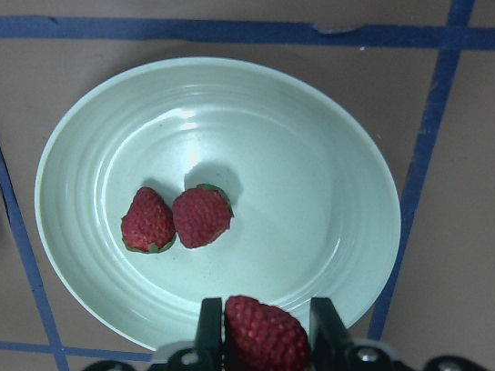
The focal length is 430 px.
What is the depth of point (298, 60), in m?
0.201
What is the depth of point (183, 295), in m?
0.279
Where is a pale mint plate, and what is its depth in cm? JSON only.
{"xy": [174, 125], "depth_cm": 21.5}
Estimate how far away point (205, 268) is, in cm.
26.6
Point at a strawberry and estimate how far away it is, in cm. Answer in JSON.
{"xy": [267, 354], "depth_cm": 12.9}
